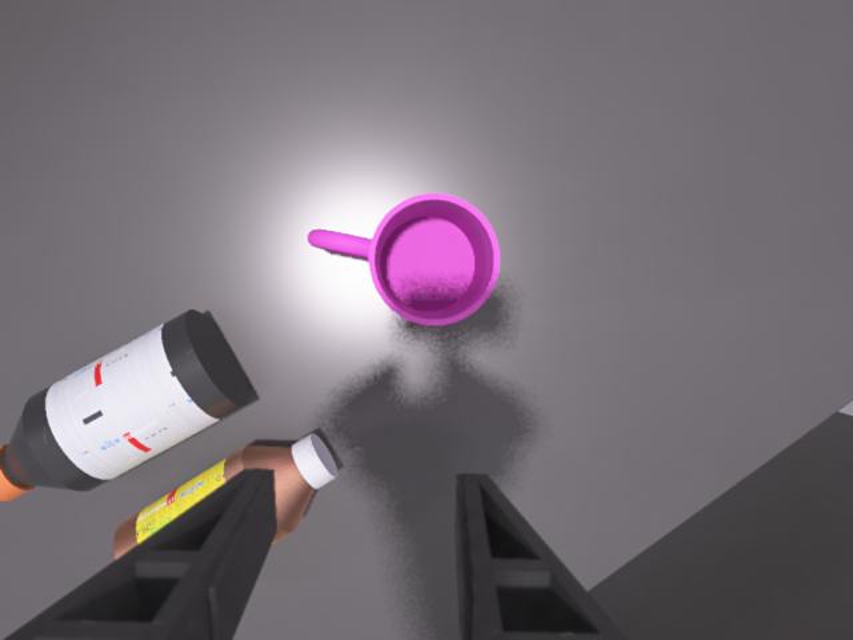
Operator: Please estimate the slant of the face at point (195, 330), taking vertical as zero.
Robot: 0 degrees.
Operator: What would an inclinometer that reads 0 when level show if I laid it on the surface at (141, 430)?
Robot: 29 degrees.
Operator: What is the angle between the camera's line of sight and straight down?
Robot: 4 degrees.
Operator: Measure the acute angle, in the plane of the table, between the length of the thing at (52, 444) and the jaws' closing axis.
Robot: 30 degrees.
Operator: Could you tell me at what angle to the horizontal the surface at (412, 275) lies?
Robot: 0 degrees.
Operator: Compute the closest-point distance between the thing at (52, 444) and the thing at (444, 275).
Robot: 8 centimeters.
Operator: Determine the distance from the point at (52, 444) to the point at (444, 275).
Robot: 24 centimeters.
